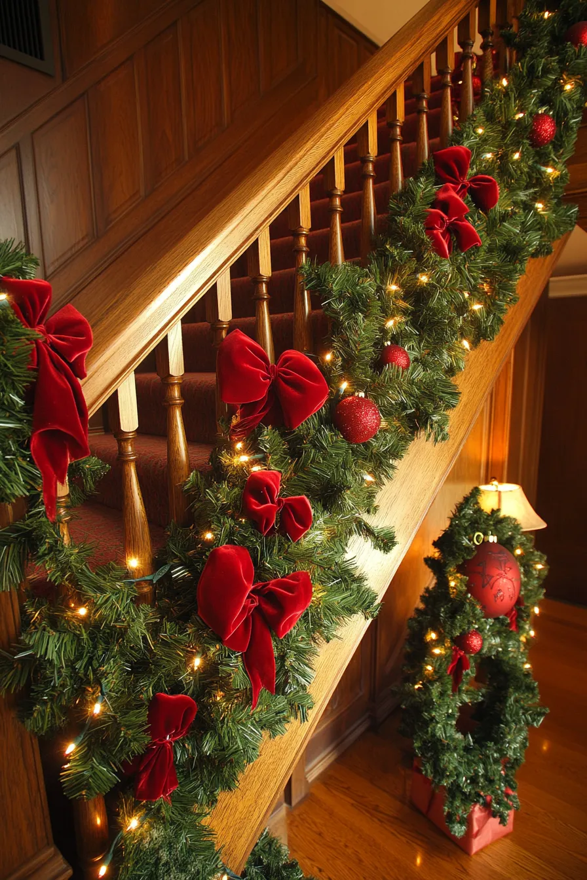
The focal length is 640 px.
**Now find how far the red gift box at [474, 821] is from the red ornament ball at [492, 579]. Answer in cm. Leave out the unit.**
59.5

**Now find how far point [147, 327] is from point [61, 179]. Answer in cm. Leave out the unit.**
97.5

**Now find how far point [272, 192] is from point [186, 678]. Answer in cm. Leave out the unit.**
68.1

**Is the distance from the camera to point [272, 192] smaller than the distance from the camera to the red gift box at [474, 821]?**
Yes

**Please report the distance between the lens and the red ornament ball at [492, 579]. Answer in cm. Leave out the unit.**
153.0

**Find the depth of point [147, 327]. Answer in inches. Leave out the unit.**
31.9

